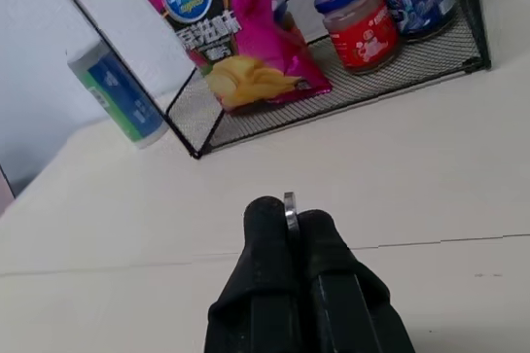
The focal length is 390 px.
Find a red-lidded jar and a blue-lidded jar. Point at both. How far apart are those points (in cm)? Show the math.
Red-lidded jar: at (358, 22), depth ≈ 34.6 cm
Blue-lidded jar: at (421, 0), depth ≈ 34.1 cm
Gap in the image plane ≈ 5.9 cm
Depth gap = 34.6 - 34.1 = 0.5 cm
Total distance = √(gap in the image plane² + depth gap²) = √(5.9² + 0.5²) = 5.9 cm
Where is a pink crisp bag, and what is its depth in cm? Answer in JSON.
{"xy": [250, 61], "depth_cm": 36.9}
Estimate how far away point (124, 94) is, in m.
0.52
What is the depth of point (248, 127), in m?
0.43
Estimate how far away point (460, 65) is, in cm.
30.9
